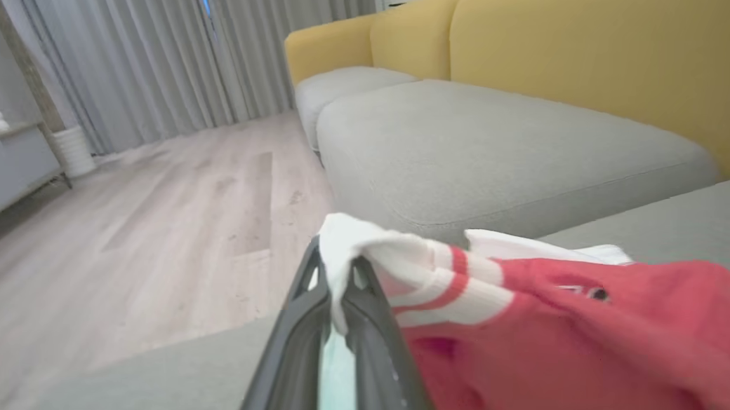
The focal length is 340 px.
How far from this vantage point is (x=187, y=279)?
1028 mm

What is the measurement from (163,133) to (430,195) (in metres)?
3.36

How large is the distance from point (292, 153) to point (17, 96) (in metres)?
2.13

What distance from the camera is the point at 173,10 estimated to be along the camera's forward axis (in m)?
2.81

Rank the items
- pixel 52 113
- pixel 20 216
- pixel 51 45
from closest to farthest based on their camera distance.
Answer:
1. pixel 20 216
2. pixel 52 113
3. pixel 51 45

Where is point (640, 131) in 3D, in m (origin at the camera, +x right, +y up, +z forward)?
(0.479, 0.128, 0.632)

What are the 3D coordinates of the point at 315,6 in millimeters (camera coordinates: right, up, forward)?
(-441, 1770, 3080)

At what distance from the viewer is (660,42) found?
668 mm

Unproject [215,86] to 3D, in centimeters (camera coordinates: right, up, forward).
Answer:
(-138.8, 110.4, 311.4)

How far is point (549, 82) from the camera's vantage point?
96.4 centimetres

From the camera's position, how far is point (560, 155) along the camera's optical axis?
0.57m

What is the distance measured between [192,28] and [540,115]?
124.15 inches

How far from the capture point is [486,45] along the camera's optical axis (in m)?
1.22

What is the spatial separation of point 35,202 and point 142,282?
6.035ft

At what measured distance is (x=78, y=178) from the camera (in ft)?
7.91

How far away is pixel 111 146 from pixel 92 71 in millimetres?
659

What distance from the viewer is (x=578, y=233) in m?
0.38

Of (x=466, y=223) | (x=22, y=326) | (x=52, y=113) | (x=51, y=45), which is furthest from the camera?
(x=51, y=45)

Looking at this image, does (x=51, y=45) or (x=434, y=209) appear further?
(x=51, y=45)

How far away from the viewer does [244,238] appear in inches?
47.46

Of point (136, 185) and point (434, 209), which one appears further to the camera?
point (136, 185)

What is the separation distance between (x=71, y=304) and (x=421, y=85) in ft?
4.66

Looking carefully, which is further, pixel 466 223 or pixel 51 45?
pixel 51 45
